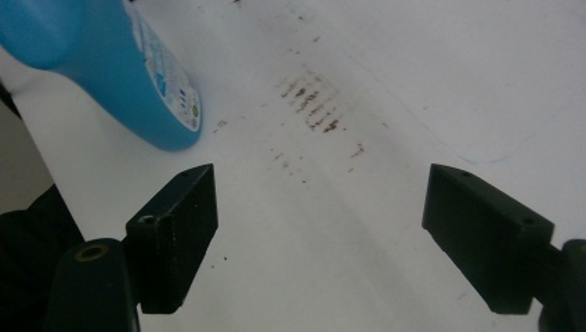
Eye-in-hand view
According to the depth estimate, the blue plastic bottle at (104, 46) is 16.4 centimeters from the camera.
